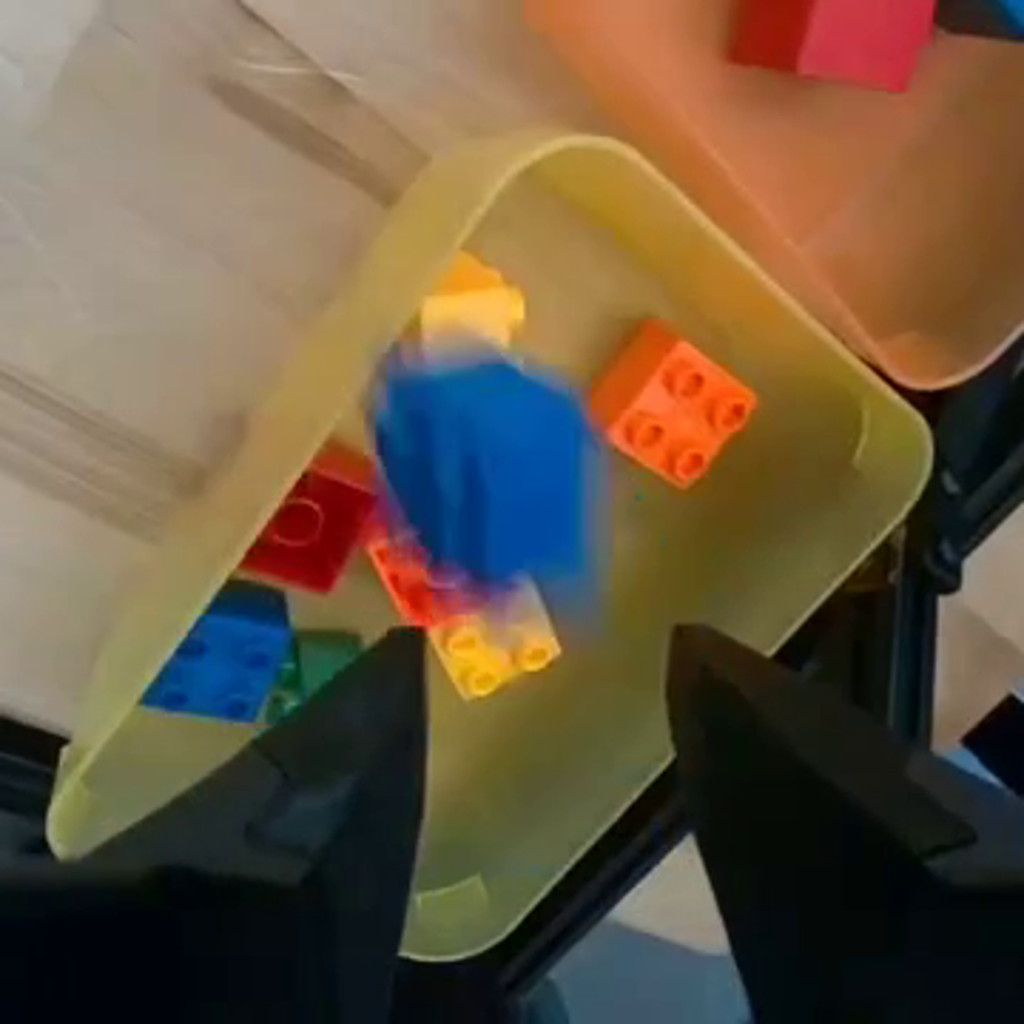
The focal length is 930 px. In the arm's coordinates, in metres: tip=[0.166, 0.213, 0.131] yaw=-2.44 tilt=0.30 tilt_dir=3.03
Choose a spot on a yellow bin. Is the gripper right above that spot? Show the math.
Yellow bin: at (735, 550)
Spot straight below the gripper: (488, 491)
Error right in the image ≈ 0.086 m
Error up in the image ≈ -0.072 m
Image right, in the arm's axes = (cos(yaw), sin(yaw)) = (cos(-2.44), sin(-2.44)) = (-0.764, -0.645)
Image up, in the arm's axes = (-sin(yaw), cos(yaw)) = (0.645, -0.764)
Move = error right × image right + error up × image up = 0.086 × (-0.764, -0.645) + (-0.072) × (0.645, -0.764) = (-0.112, 0.000) m
Target = tip + move = (0.166, 0.213) + (-0.112, 0.000) = (0.054, 0.213) m
Distance to move = √((-0.112)² + 0.000²) = 0.112 m
Lined up (within 0.02 m)? 0.112 ≥ 0.02, so no
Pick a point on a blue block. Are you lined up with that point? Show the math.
Blue block: at (214, 681)
Spot straight below the gripper: (488, 491)
Error right in the image ≈ -0.057 m
Error up in the image ≈ -0.091 m
Image right, in the arm's axes = (cos(yaw), sin(yaw)) = (cos(-2.44), sin(-2.44)) = (-0.764, -0.645)
Image up, in the arm's axes = (-sin(yaw), cos(yaw)) = (0.645, -0.764)
Move = error right × image right + error up × image up = -0.057 × (-0.764, -0.645) + (-0.091) × (0.645, -0.764) = (-0.015, 0.106) m
Target = tip + move = (0.166, 0.213) + (-0.015, 0.106) = (0.151, 0.319) m
Distance to move = √((-0.015)² + 0.106²) = 0.107 m
Lined up (within 0.02 m)? 0.107 ≥ 0.02, so no
